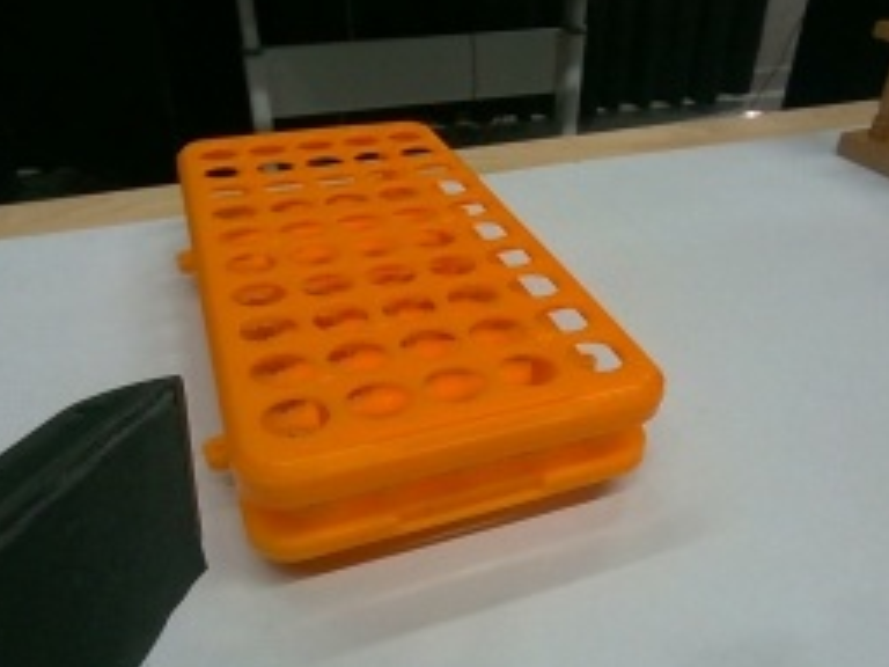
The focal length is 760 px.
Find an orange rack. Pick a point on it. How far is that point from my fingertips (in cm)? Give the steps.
Where the fingertips would meet: at (554, 430), depth ≈ 11.4 cm
Orange rack: at (404, 356), depth ≈ 22.7 cm
Ahead = object depth - fingertip depth = 22.7 - 11.4 = 11.3 cm
Right of the fingertips ≈ -3.5 cm
Down from the fingertips ≈ -1.5 cm
Total distance = sqrt(ahead^2 + right^2 + down^2) = sqrt(11.3^2 + (-3.5)^2 + (-1.5)^2) = 11.9 cm
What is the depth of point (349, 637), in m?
0.204
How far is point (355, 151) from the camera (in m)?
0.362
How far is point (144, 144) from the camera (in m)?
1.598
